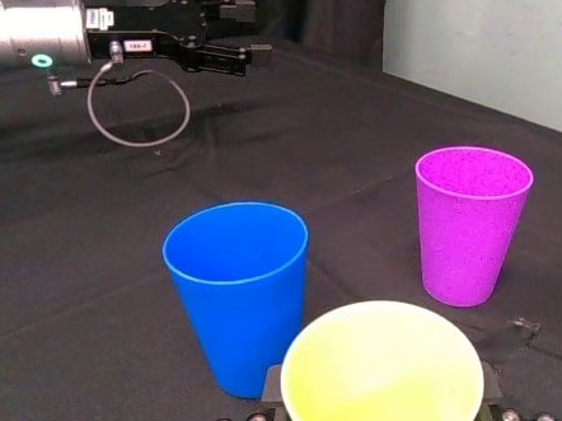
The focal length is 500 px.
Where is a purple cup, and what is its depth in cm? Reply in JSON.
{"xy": [473, 224], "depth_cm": 25.9}
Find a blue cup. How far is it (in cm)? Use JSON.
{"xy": [235, 256], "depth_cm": 25.9}
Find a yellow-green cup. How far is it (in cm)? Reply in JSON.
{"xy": [383, 379], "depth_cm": 18.2}
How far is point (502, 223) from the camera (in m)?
0.263
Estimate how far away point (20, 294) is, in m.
0.317
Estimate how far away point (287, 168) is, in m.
0.463
